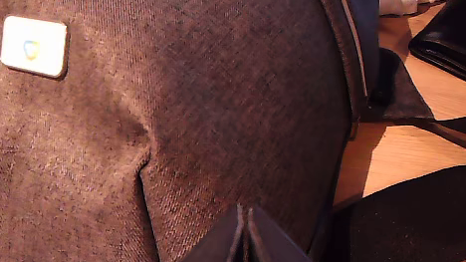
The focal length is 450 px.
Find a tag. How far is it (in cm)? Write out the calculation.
Position in the image: (35, 44)
Edges: (30, 72), (38, 19)
Size in the image = √((38 - 30)² + (72 - 19)²) = 54 px
Real size ≈ 2.7 cm
Depth = focal length · real size / size in the image = 450 · 2.7 / 54 = 22.5 cm
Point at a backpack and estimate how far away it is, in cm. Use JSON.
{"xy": [216, 6], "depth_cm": 25.4}
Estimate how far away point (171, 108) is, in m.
0.217
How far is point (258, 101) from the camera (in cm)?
25.1
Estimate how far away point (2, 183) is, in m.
0.238
